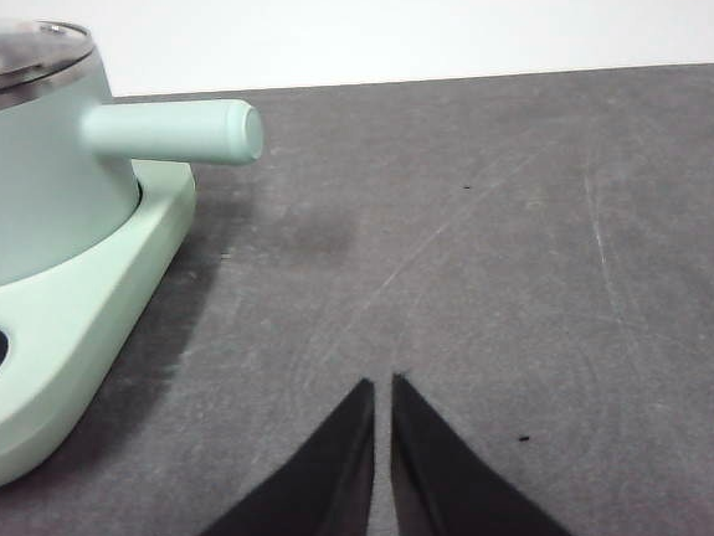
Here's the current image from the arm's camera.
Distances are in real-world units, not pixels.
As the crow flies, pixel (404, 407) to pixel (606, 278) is 0.28 m.
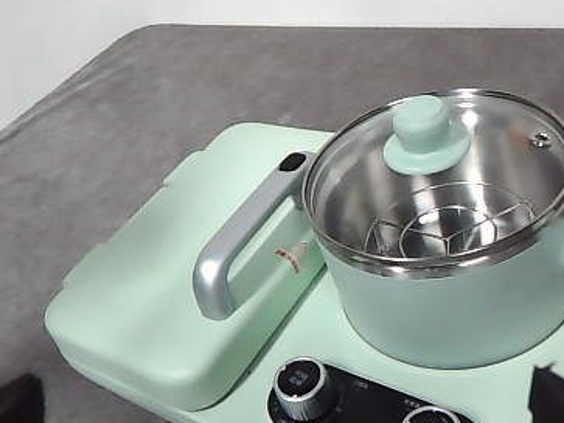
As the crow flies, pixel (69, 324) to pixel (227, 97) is 0.44 m.
